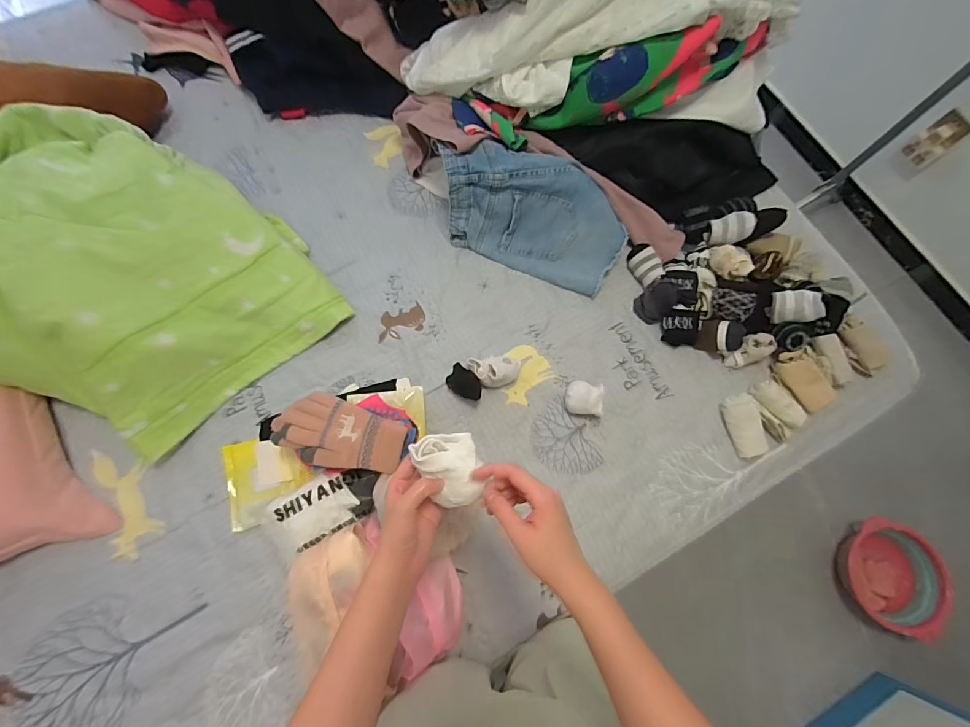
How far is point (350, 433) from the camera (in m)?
0.65
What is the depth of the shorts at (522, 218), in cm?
82.2
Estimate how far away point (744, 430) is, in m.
0.75
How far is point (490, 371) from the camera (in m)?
0.75
